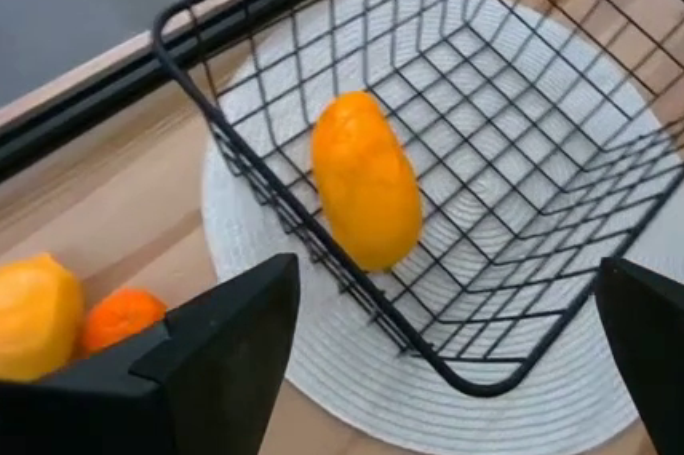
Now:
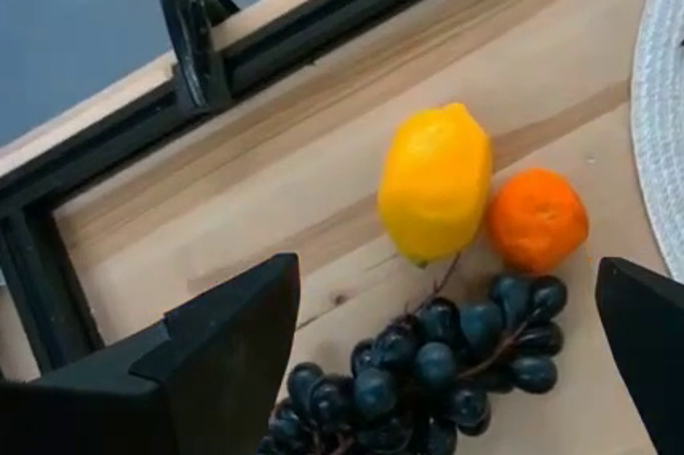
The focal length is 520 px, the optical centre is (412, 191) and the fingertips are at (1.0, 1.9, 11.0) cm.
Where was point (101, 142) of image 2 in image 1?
out of view
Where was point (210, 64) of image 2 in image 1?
out of view
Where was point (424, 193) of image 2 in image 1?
[2, 332]
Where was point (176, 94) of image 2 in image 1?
out of view
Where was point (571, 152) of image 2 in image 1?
[160, 271]
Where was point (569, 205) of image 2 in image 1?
[149, 311]
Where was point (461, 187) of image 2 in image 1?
[39, 321]
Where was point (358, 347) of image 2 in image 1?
out of view
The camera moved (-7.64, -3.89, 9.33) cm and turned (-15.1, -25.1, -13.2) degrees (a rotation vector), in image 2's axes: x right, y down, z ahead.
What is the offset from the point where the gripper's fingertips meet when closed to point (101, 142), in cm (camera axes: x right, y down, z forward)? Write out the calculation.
Match in image 1: out of view, so can't triangulate
Depth: about 25.2 cm
Right of the camera: about -15.3 cm
Down from the camera: about -2.4 cm
From the fingertips = (right, down, depth) - fingertips = (-15.3, -2.4, 25.2) - (1.0, 1.9, 11.0) = (-16.3, -4.3, 14.2) cm
Between the fingers? no
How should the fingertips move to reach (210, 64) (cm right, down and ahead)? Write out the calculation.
Match in image 1: out of view, so can't triangulate
Depth: about 23.8 cm
Right of the camera: about -9.4 cm
Down from the camera: about -5.9 cm
From the fingertips = (right, down, depth) - fingertips = (-9.4, -5.9, 23.8) - (1.0, 1.9, 11.0) = (-10.4, -7.8, 12.8) cm
Between the fingers? no
